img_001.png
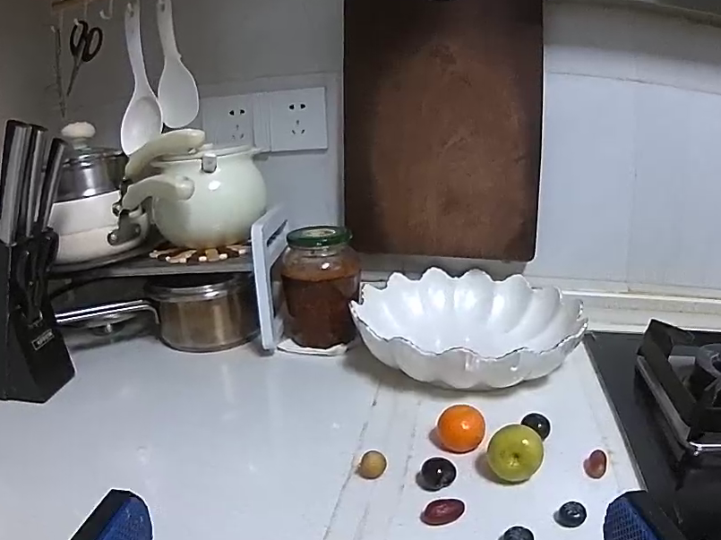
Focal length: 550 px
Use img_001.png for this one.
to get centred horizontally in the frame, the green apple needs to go left.
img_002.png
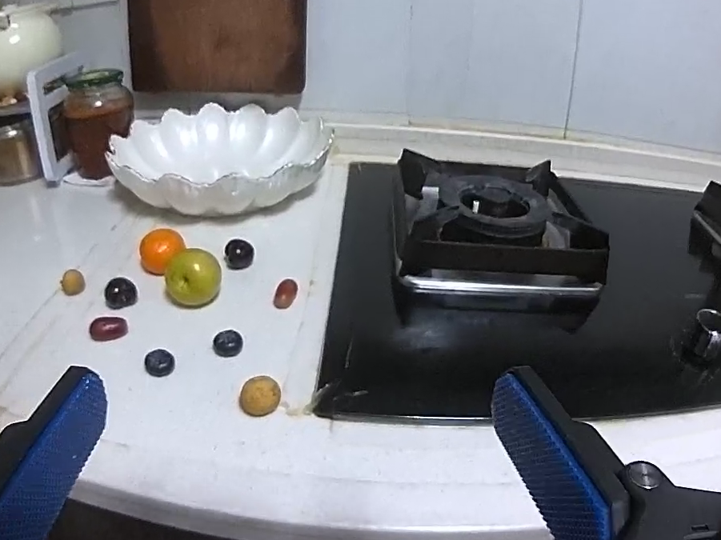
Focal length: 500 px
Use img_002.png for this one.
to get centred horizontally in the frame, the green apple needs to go right.
